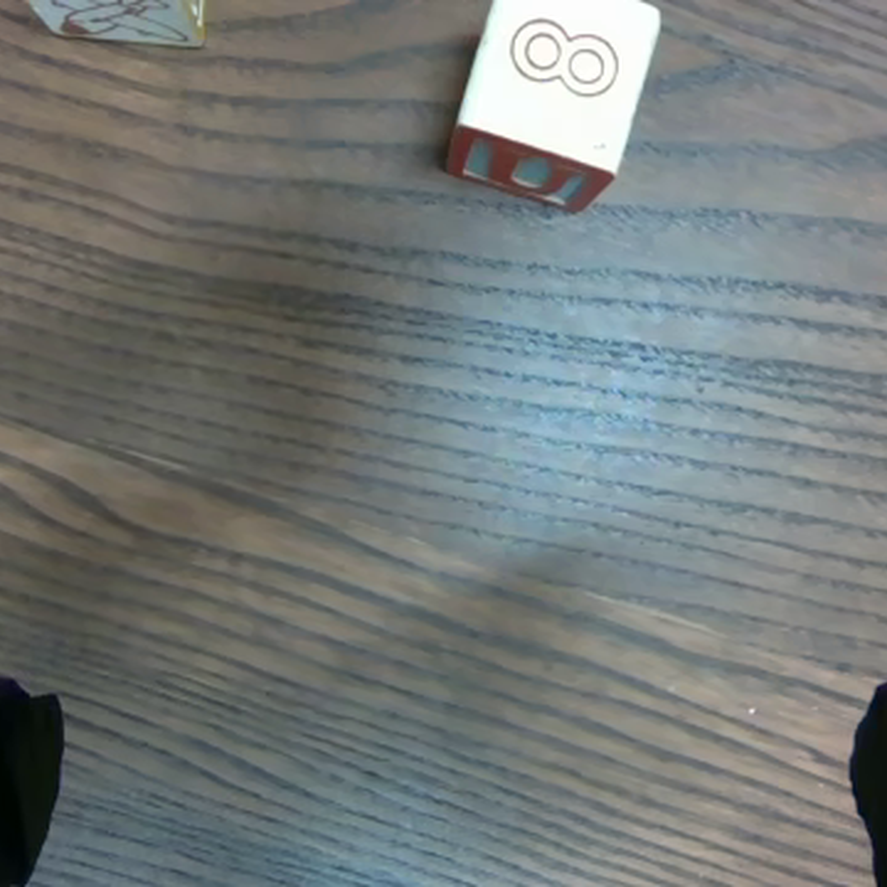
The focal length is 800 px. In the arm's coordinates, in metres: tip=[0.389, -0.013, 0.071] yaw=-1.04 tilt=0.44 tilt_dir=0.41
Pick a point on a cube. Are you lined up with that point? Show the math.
Cube: pixel (562, 57)
Going straight down, the gripper lands at: (400, 597)
Gap right in the image ≈ 0.026 m
Gap up in the image ≈ 0.101 m
Image right, in the arm's axes = (cos(yaw), sin(yaw)) = (cos(-1.04), sin(-1.04)) = (0.506, -0.862)
Image up, in the arm's axes = (-sin(yaw), cos(yaw)) = (0.862, 0.506)
Move = gap right × image right + gap up × image up = 0.026 × (0.506, -0.862) + 0.101 × (0.862, 0.506) = (0.100, 0.029) m
New position = tip + move = (0.389, -0.013) + (0.100, 0.029) = (0.489, 0.016) m
Distance to move = √(0.100² + 0.029²) = 0.104 m
Lined up (within 0.02 m)? 0.104 ≥ 0.02, so no
